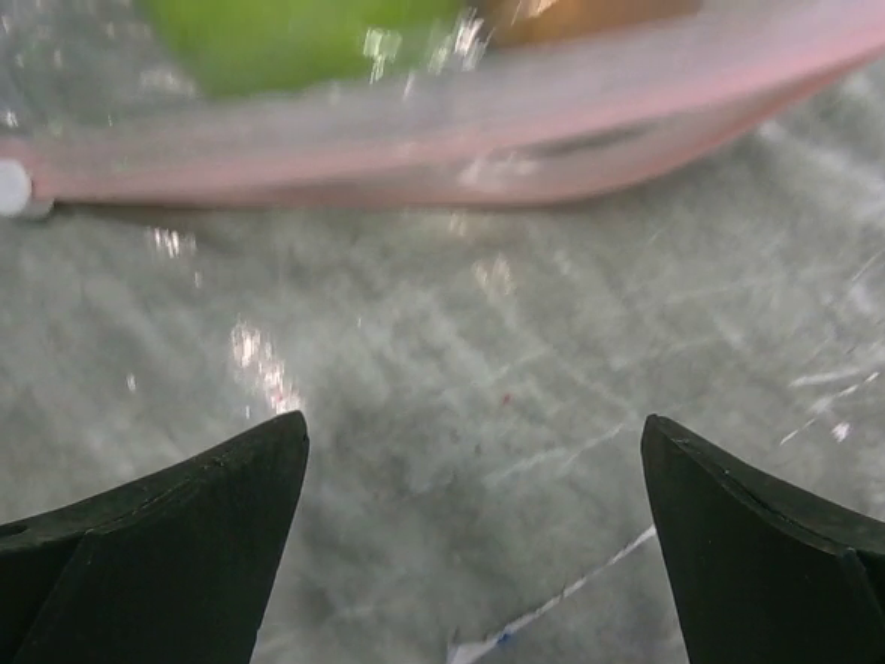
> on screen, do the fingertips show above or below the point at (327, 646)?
Above
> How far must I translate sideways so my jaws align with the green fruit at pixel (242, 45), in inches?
Left: 2.7 in
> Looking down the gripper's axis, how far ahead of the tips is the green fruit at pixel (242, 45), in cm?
9.5 cm
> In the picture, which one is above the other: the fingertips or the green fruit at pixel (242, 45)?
The green fruit at pixel (242, 45)
